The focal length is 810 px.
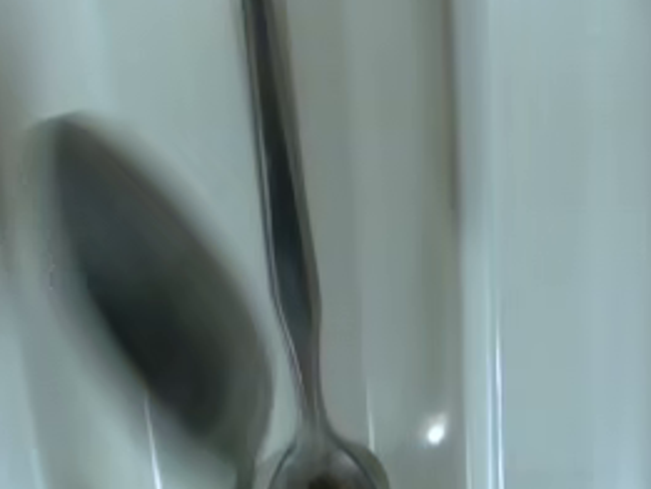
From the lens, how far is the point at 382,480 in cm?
18.8

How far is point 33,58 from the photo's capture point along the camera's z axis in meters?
0.145

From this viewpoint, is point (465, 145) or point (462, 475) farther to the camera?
point (462, 475)

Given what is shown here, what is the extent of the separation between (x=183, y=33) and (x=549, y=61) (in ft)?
0.253

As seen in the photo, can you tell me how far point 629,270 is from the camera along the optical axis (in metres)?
0.184

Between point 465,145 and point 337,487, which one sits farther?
point 337,487

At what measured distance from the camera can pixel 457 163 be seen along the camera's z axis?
6.41 inches

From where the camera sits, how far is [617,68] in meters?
0.177

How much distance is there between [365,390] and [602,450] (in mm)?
58

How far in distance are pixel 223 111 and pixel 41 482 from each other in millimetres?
84

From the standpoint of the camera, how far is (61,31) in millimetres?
156

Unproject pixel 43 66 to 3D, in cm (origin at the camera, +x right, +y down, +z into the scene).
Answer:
(-5.3, -3.4, 14.8)

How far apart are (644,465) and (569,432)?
0.019 m

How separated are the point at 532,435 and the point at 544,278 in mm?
38

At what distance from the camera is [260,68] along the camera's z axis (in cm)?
17.2

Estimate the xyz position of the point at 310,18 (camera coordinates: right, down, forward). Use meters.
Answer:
(-0.003, -0.046, 0.167)

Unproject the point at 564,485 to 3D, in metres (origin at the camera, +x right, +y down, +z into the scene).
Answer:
(0.056, 0.056, 0.194)

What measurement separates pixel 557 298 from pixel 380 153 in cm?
5.2

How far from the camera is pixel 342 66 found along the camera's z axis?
16.7 cm

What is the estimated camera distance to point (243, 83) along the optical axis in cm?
17.3
